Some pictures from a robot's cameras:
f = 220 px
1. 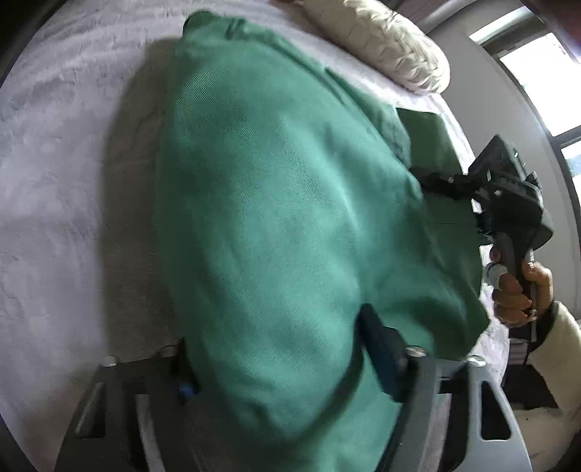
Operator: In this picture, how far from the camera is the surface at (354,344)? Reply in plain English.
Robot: Around 97 mm.
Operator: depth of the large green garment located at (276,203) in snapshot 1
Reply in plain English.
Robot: I'd say 85 mm.
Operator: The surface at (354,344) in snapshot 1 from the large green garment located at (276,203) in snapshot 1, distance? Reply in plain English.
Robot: Just about 74 mm.
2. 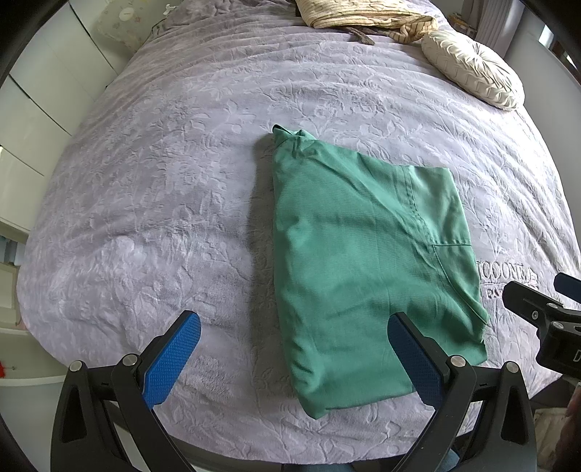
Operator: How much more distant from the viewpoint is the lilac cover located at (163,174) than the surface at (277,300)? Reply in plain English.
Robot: The lilac cover located at (163,174) sits 93 mm further back.
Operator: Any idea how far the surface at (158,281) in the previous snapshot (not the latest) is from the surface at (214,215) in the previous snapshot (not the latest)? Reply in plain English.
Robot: 54 mm
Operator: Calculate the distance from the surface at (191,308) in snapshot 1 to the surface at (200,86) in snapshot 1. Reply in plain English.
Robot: ~99 mm
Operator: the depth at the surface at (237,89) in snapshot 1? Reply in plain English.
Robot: Roughly 84 mm.
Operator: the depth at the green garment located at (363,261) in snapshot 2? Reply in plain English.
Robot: Looks like 239 mm.
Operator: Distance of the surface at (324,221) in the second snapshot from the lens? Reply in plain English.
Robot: Roughly 254 mm from the viewpoint.
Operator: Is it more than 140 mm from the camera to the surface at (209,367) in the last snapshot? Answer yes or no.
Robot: yes
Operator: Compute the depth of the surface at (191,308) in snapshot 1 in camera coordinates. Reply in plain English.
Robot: Close to 75 mm.
